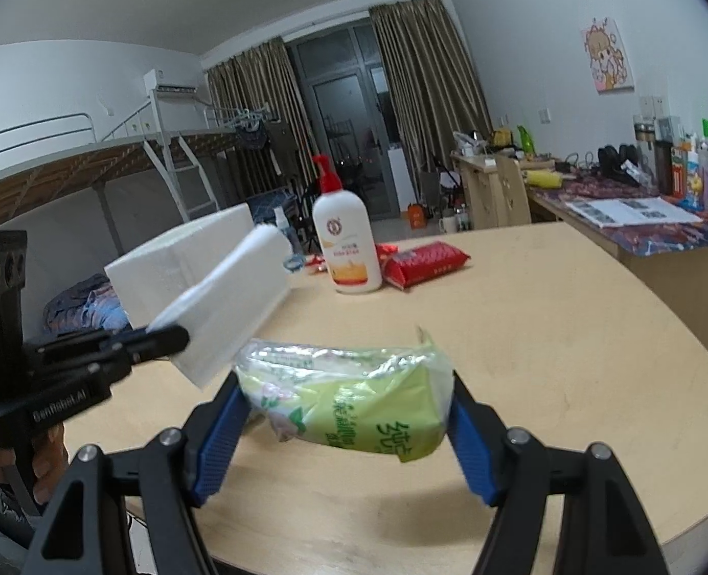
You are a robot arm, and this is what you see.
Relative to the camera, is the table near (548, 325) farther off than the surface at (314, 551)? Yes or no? yes
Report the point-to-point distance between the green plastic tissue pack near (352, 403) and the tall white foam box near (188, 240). 311 millimetres
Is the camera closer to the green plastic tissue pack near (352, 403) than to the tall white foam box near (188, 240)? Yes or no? yes
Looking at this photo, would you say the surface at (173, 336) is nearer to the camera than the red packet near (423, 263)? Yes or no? yes
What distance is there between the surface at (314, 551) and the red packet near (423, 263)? 364 millimetres
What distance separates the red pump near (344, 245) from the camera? 418 millimetres
